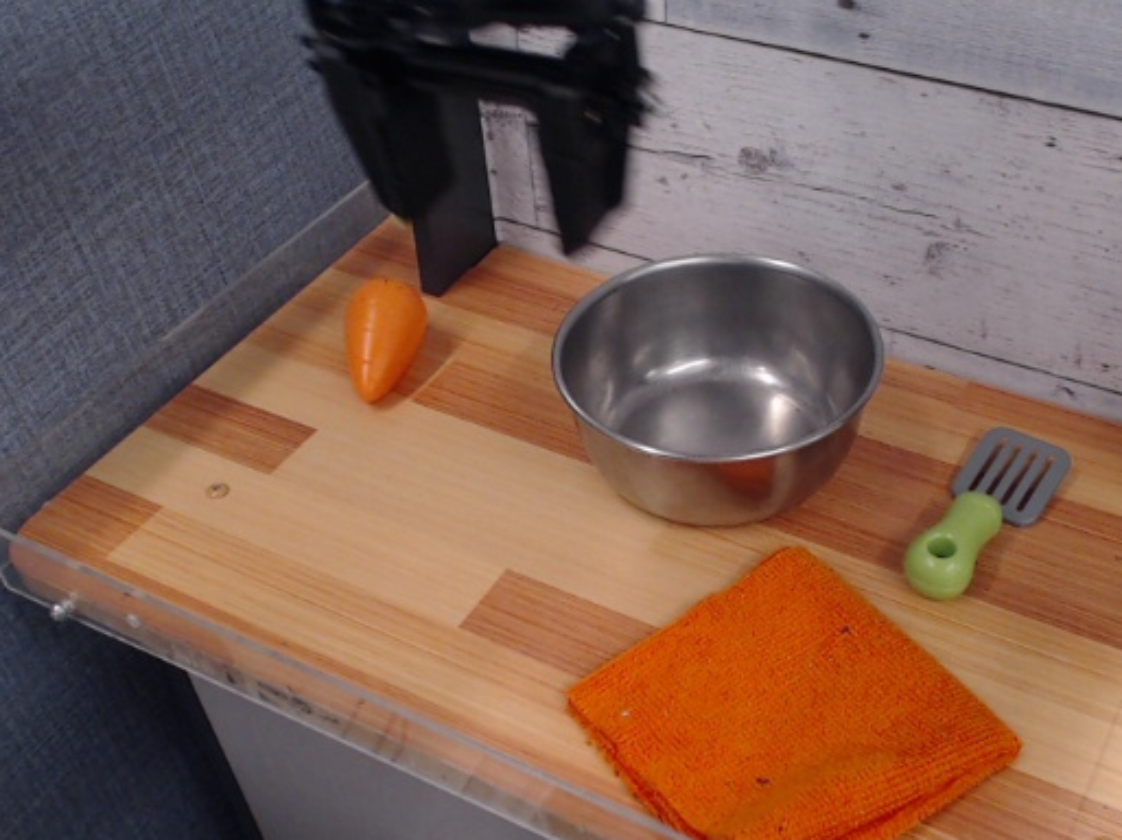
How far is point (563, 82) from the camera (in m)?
0.319
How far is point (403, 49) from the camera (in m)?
0.345
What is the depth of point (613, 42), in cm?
31.4
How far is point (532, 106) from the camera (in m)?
0.324
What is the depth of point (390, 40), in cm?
34.9
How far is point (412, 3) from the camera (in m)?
0.322
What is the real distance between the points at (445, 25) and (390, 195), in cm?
6.5
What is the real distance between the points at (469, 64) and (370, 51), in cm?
3.0
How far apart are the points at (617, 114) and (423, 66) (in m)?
0.057
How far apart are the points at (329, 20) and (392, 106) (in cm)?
2.6
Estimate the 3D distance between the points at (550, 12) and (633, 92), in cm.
2.6
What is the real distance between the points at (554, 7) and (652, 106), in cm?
3.3
